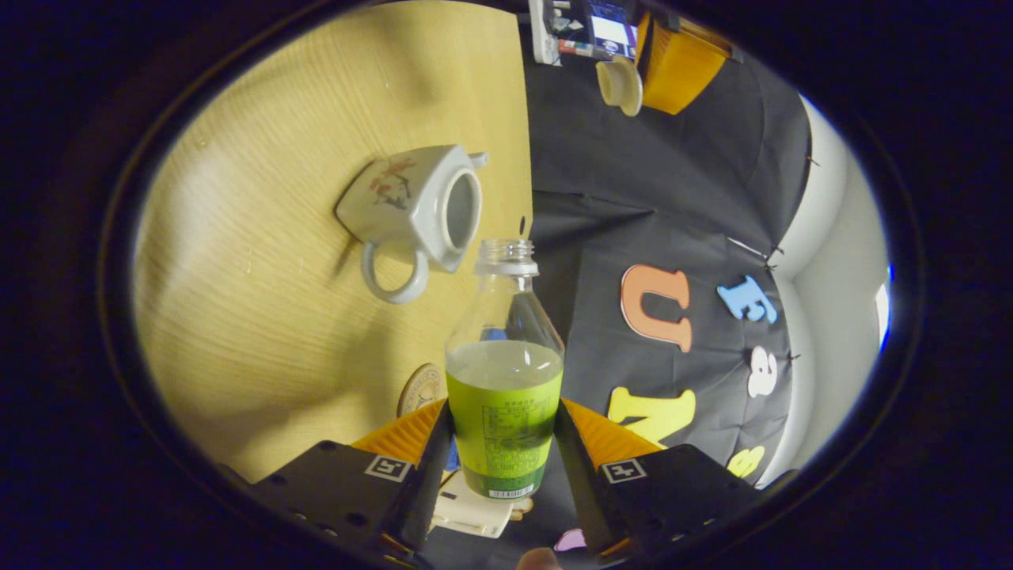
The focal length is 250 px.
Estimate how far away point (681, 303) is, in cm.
79.7
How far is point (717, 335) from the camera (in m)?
0.740
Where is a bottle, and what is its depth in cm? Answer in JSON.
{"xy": [504, 345], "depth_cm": 11.2}
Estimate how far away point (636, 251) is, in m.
0.894
